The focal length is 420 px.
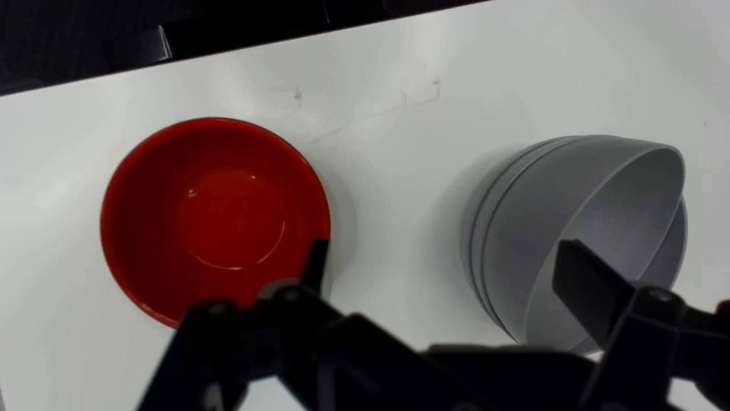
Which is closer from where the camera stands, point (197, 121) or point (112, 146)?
point (197, 121)

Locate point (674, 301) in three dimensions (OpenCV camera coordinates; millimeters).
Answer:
(83, 26, 113)

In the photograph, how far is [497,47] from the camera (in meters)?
0.380

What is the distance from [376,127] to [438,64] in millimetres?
80

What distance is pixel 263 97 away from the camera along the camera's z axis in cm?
35.7

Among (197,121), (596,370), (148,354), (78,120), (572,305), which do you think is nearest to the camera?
(596,370)

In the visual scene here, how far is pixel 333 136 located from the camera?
0.368 meters

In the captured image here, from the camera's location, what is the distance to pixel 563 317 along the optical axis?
34.2 centimetres

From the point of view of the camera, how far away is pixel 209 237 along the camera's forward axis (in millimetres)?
358

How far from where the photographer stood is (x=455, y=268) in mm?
394

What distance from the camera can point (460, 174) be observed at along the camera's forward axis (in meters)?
0.386

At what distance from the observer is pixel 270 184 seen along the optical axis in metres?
0.360

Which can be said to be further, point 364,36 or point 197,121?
point 364,36

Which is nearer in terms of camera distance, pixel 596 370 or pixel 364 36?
pixel 596 370

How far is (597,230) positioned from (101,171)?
0.420 metres

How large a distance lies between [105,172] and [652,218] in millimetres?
445

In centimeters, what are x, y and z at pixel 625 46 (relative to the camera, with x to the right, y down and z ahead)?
(24.5, -15.2, 39.7)

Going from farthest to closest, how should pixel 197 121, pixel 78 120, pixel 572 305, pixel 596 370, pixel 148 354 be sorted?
1. pixel 148 354
2. pixel 78 120
3. pixel 197 121
4. pixel 572 305
5. pixel 596 370

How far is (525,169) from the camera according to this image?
29.9 cm

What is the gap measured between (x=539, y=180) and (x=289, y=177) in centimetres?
18.7

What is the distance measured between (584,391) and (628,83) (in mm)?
416

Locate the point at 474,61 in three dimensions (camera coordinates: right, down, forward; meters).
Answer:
(0.097, -0.132, 0.378)

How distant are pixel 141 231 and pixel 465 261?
25.9cm
